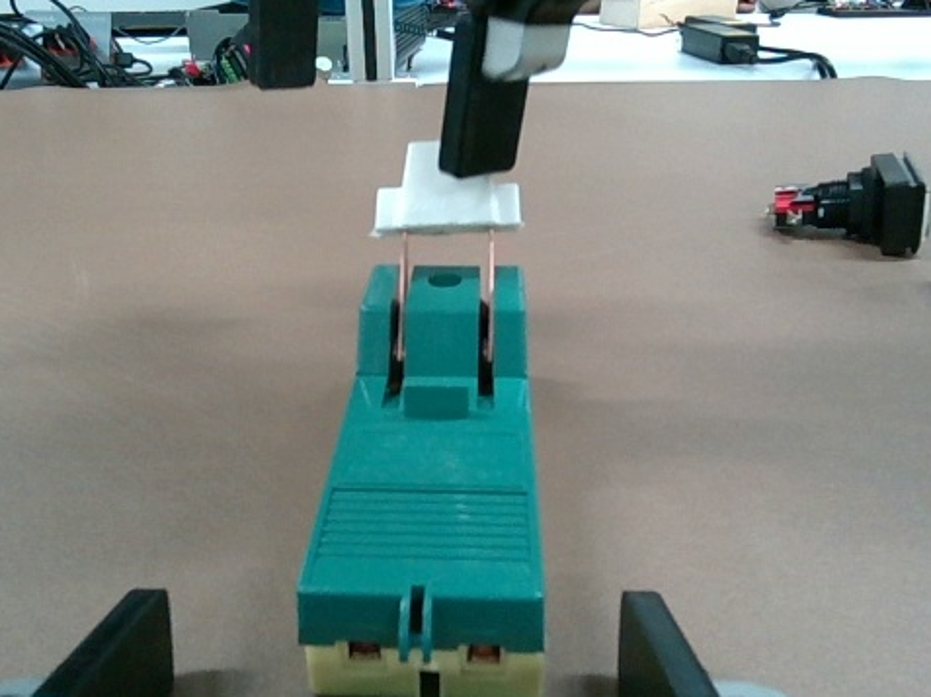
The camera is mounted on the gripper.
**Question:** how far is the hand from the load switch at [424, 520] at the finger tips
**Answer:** 38 mm

